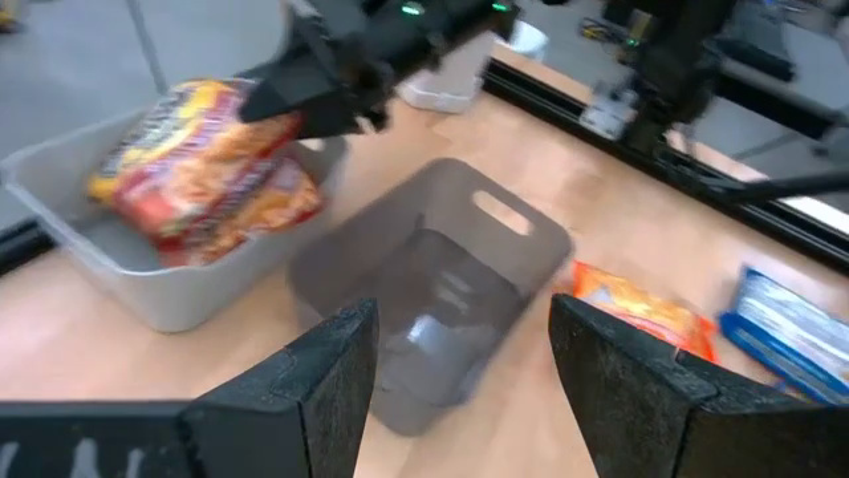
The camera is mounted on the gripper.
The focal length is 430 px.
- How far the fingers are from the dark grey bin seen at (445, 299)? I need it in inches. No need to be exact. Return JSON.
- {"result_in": 11}
